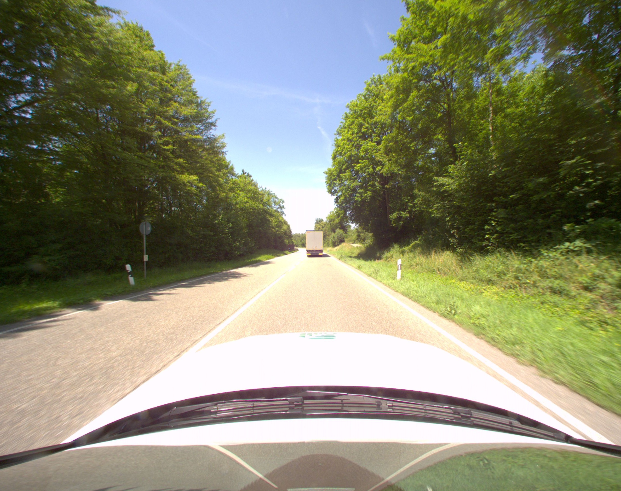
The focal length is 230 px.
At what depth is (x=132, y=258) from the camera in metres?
13.9

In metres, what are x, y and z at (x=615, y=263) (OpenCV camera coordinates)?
(6.52, 0.41, 5.04)

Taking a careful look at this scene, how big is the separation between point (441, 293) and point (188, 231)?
21.5 metres

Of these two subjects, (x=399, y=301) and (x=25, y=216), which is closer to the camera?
(x=399, y=301)

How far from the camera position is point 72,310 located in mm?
6049

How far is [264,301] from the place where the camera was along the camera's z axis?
664 cm

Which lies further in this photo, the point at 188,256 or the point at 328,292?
the point at 188,256

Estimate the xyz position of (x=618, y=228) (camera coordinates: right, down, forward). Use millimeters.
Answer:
(7721, -390, 5906)

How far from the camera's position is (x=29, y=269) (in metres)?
8.50

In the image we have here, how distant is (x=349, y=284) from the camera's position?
30.3ft

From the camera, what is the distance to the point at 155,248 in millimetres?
16441

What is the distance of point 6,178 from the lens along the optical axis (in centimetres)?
754

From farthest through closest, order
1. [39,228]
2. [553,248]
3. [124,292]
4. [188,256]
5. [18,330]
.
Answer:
[188,256] → [39,228] → [124,292] → [553,248] → [18,330]

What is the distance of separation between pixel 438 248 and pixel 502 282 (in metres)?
6.93

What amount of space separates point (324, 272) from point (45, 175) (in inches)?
502

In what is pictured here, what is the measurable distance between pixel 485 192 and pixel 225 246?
23.6 metres

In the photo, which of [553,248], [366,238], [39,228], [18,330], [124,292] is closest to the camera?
[18,330]

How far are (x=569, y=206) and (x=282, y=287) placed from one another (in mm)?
9684

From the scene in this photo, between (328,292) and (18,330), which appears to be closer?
(18,330)

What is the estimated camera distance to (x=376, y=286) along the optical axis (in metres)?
8.87

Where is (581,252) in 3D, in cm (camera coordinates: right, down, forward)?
(727, 23, 634)

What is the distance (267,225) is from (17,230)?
3671cm

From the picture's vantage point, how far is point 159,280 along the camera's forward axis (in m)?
10.9
